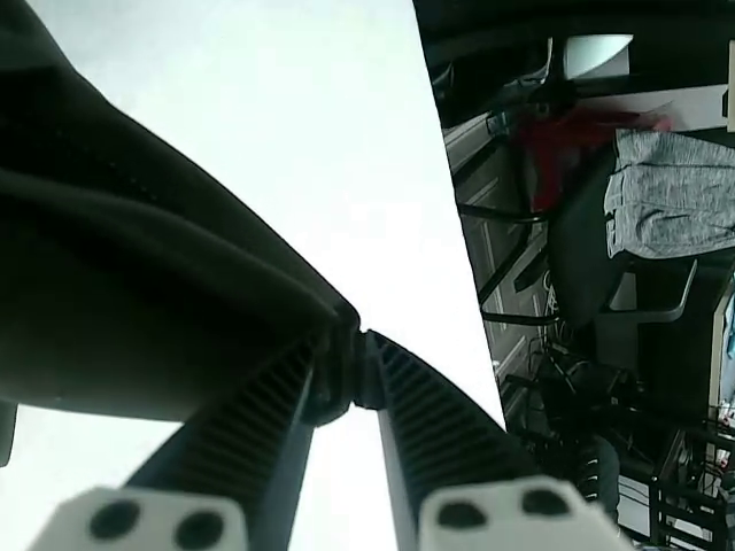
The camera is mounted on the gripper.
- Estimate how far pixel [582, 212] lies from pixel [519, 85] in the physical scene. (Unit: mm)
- Just about 927 millimetres.
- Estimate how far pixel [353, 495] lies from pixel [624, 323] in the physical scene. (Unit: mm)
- Just about 1811 millimetres.
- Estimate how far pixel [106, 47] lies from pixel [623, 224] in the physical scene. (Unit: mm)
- Just about 1849 millimetres.
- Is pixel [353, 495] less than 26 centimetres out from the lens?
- no
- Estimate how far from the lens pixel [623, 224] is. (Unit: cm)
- Roughly 179.6 centimetres.
